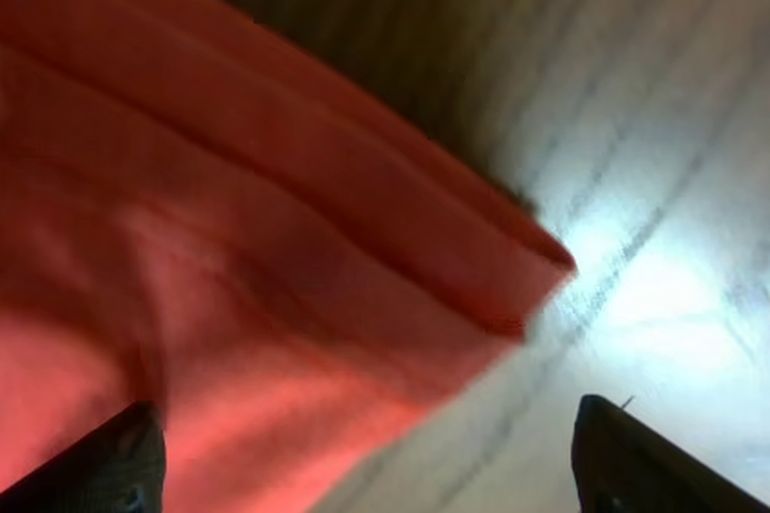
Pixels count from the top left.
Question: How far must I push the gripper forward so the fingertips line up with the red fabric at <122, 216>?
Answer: about 1.6 centimetres

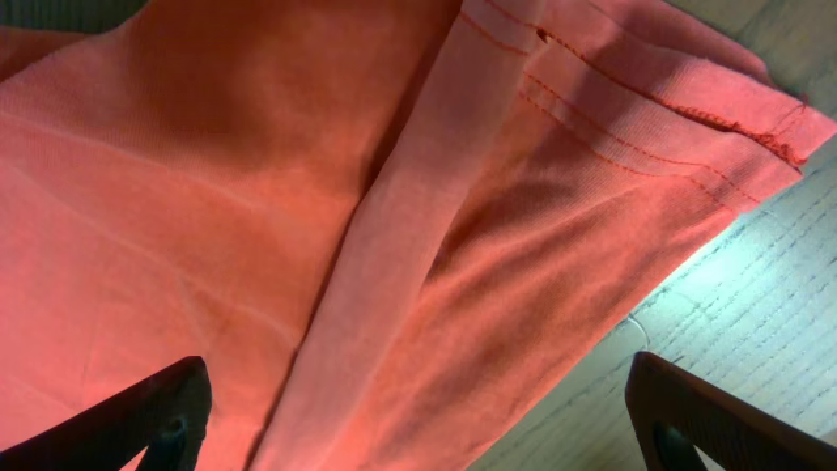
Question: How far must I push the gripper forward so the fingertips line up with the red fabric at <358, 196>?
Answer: about 8.0 centimetres

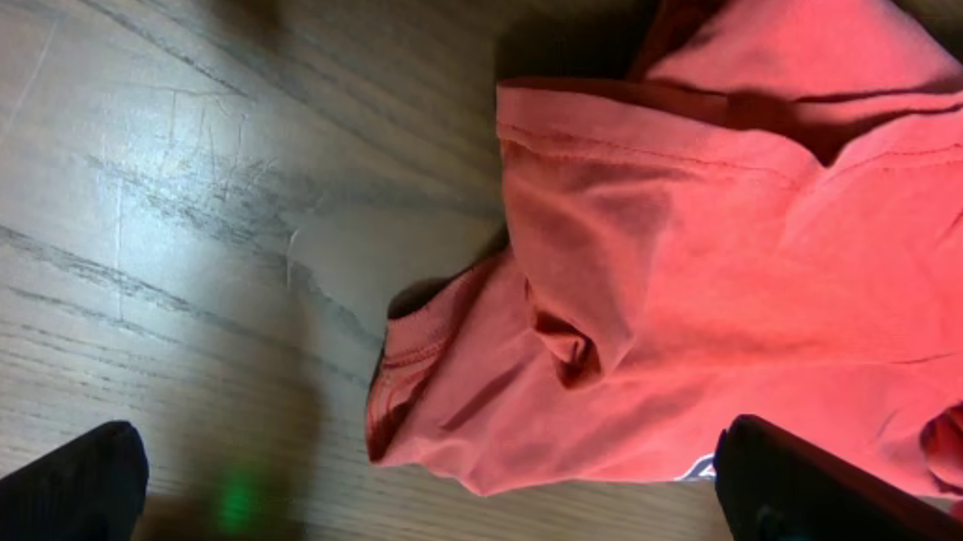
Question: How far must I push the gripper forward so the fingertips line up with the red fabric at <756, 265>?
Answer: about 11.9 centimetres

